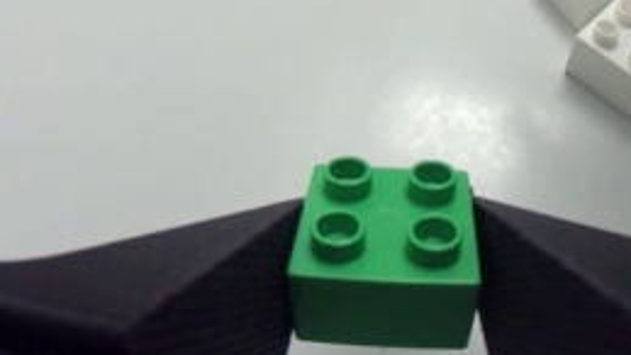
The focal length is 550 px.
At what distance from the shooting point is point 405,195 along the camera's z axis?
0.312 feet

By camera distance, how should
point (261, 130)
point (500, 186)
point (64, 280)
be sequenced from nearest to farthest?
point (64, 280) < point (500, 186) < point (261, 130)

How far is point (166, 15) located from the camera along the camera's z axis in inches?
8.62

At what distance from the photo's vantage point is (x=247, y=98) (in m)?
0.19

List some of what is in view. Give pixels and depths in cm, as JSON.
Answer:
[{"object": "green brick", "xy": [388, 251], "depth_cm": 8.5}]

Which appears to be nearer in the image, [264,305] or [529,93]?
[264,305]

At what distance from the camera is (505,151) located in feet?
0.56

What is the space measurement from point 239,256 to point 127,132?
14.0cm

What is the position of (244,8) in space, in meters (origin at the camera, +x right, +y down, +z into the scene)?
(-0.030, -0.068, 0.216)

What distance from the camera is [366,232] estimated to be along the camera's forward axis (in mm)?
89

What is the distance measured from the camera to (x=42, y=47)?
219 millimetres

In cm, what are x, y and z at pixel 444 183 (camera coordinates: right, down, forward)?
(2.3, 0.1, 9.8)

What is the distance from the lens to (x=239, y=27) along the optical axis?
0.21 meters

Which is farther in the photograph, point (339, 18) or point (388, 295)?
point (339, 18)

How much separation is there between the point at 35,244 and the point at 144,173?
4.7 cm

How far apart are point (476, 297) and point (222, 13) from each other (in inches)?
6.74

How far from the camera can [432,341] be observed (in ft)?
0.30

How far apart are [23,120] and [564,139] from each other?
0.662ft
